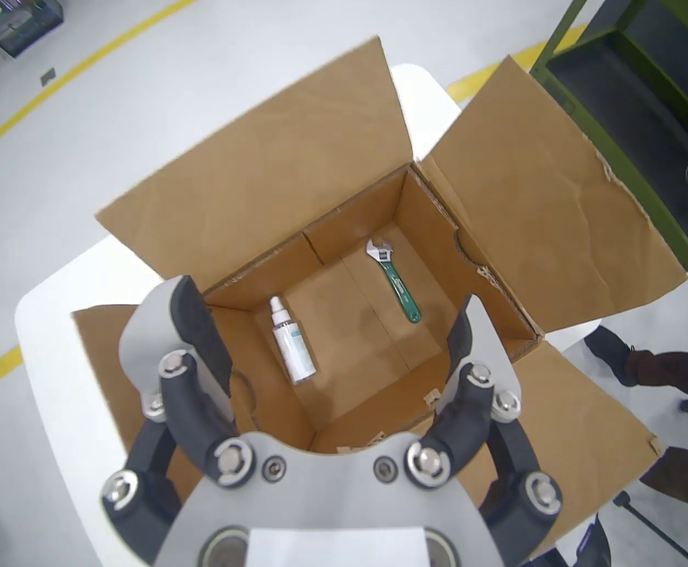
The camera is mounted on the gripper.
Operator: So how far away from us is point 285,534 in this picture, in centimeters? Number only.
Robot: 5
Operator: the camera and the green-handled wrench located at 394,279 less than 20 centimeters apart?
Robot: No.
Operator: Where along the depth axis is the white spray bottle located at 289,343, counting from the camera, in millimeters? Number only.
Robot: 393
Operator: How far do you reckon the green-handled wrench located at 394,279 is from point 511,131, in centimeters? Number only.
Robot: 25
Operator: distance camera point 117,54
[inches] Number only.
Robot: 51
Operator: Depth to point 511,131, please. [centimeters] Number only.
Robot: 22
